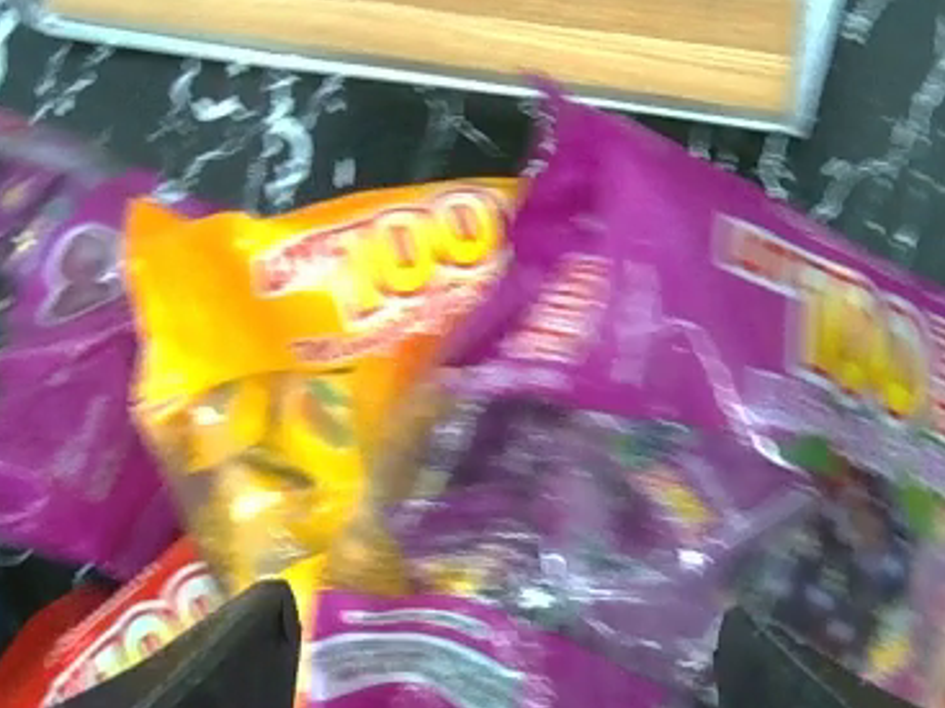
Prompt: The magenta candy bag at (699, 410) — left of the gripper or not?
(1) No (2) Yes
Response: (1) No

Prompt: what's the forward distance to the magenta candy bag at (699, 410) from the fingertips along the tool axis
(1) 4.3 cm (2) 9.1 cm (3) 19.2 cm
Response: (1) 4.3 cm

